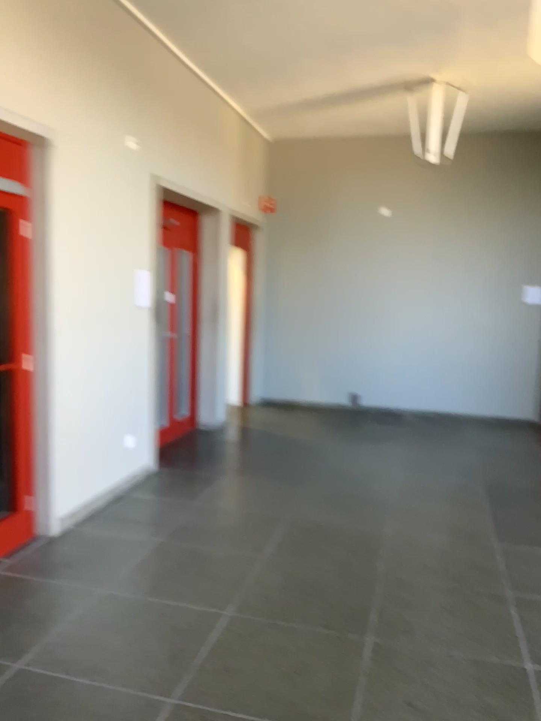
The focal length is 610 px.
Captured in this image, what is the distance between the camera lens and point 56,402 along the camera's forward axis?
12.3 feet

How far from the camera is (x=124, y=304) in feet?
14.9

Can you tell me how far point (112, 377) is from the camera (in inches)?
175

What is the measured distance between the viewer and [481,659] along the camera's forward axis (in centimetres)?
268

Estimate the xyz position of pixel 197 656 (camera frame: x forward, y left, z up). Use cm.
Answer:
(261, 31, -131)

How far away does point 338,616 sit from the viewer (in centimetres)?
296

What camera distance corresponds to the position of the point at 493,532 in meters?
4.08

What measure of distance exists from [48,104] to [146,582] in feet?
8.96

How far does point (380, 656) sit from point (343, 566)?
0.84 meters

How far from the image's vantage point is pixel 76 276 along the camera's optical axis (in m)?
3.86

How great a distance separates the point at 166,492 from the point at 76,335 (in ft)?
4.78

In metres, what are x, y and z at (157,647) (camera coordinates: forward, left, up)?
(2.65, 0.49, -1.29)

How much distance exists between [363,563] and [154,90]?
12.4ft

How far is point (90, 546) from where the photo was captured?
3.63m

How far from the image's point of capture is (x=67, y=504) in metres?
3.92

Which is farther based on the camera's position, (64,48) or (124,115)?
(124,115)

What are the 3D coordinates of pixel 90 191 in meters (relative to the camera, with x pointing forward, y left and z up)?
(3.96, 1.17, 1.05)

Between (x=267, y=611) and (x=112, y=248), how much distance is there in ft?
8.70

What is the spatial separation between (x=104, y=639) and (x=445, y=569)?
1.93m
